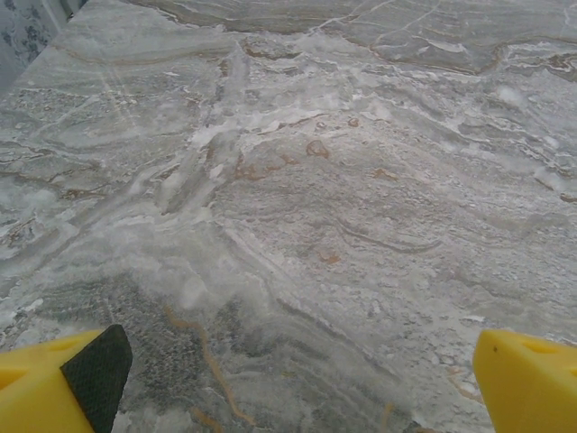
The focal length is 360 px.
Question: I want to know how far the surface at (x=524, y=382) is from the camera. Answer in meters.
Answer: 0.074

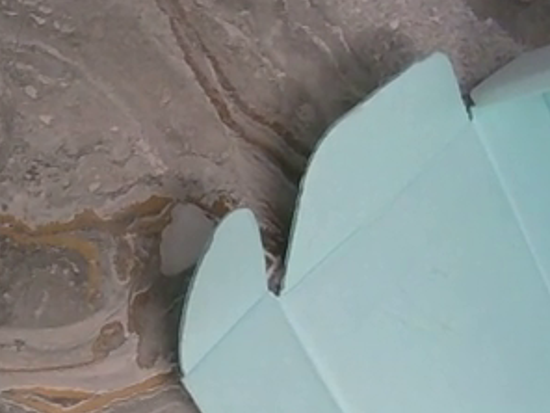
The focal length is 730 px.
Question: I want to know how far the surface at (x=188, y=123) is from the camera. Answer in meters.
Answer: 0.190

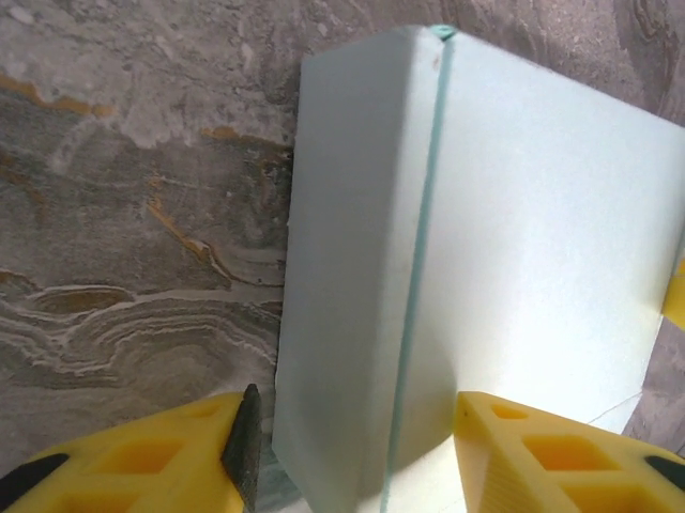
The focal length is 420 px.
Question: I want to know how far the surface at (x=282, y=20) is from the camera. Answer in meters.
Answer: 0.094

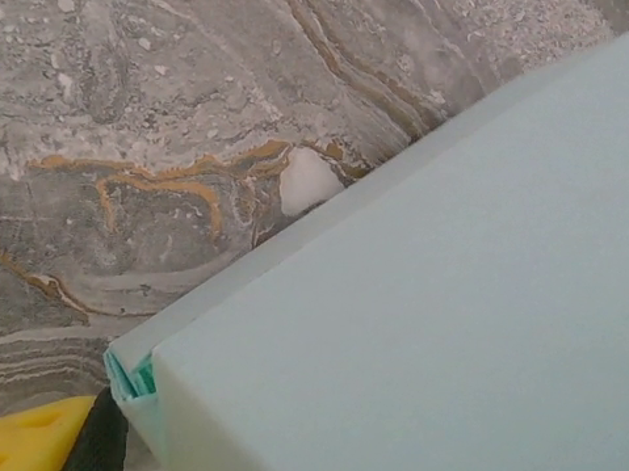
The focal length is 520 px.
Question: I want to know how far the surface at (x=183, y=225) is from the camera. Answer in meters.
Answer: 0.121

